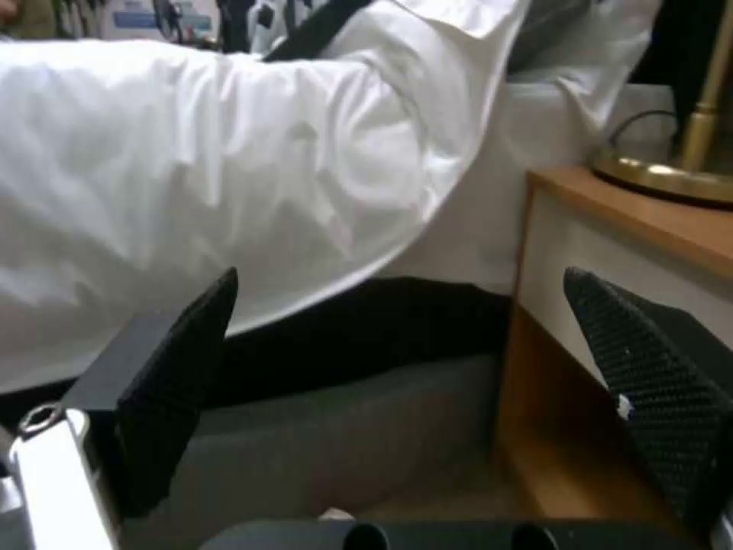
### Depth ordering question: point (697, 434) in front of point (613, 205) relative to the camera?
yes

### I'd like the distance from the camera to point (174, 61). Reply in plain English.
Roughly 42.6 cm.

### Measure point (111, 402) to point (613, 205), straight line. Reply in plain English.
I'd say 44.8 cm.

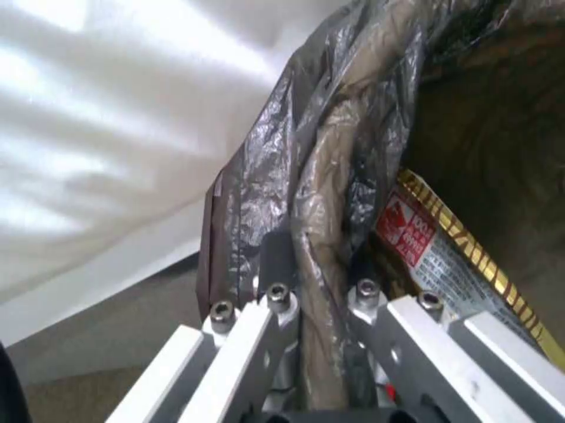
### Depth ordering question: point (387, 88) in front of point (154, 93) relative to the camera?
yes

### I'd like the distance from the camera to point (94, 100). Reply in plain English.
Roughly 15.8 cm.

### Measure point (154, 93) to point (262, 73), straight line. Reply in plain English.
I'd say 6.6 cm.

